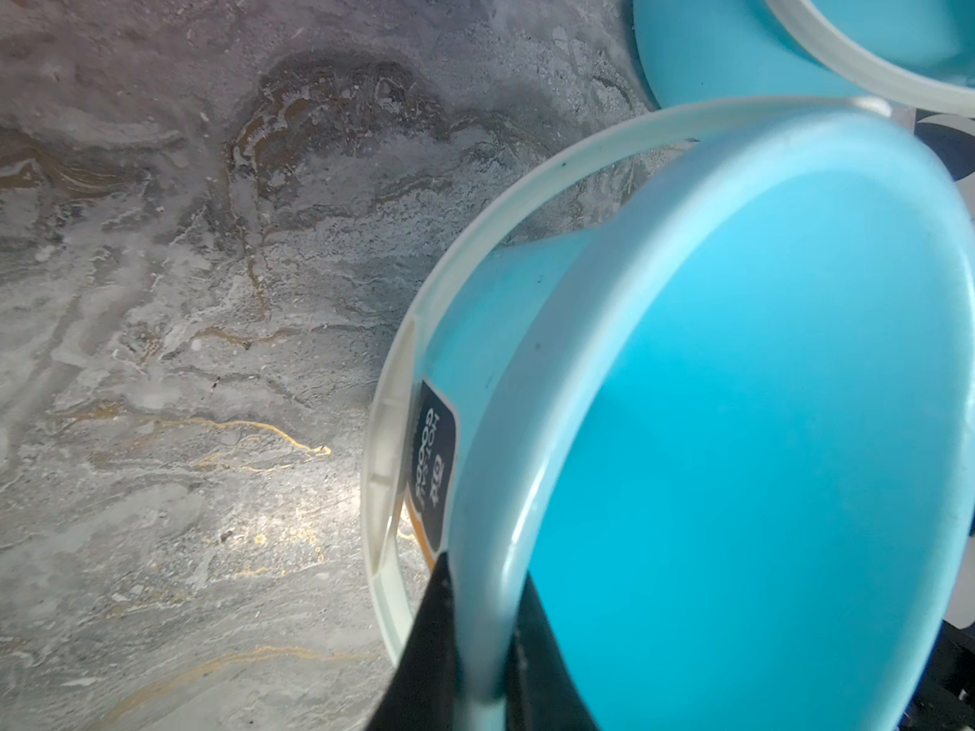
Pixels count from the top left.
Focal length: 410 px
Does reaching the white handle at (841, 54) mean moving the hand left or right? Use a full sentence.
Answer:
Relative to my fingers, the white handle at (841, 54) is on my right.
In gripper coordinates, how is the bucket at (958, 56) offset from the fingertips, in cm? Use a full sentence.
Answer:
Along the gripper's own axes, the bucket at (958, 56) is offset from the fingertips by 20.4 centimeters to the right, 11.5 centimeters up and 14.7 centimeters forward.
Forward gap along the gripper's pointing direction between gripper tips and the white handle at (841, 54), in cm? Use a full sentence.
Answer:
Along the tool axis, the white handle at (841, 54) sits beyond the tool tip by 16.1 centimeters.
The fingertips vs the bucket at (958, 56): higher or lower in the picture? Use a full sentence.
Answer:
In the picture, the fingertips appear lower than the bucket at (958, 56).
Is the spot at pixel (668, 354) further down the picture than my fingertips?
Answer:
No.
